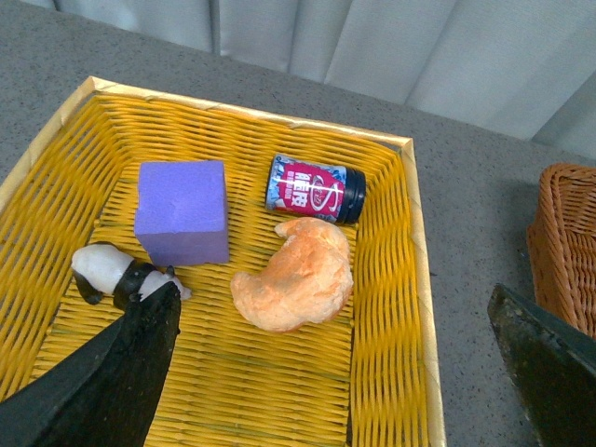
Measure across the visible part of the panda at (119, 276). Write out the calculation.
Actual size ≈ 7.6 cm
Opposite edges: (72, 268), (188, 289)
Size in pixels = √((188 - 72)² + (289 - 268)²) = 118 px
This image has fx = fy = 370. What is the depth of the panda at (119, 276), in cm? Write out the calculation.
Depth = focal length × actual size / size in pixels = 370 × 7.6 / 118 = 23.8 cm
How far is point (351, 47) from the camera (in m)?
0.39
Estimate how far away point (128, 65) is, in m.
0.40
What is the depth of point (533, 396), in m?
0.08
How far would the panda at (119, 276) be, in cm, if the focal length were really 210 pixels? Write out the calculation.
Depth = focal length × actual size / size in pixels = 210 × 7.6 / 118 = 13.5 cm
